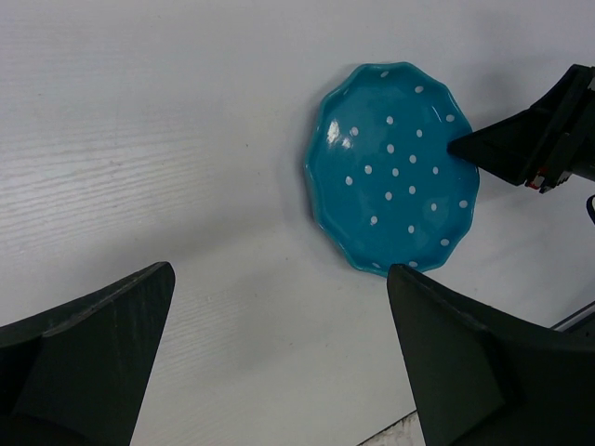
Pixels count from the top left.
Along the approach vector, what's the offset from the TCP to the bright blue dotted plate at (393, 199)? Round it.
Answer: Approx. 16 centimetres.
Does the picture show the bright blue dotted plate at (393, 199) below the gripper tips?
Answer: No.
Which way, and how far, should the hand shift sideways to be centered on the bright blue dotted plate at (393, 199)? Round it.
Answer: Right: 10 centimetres.
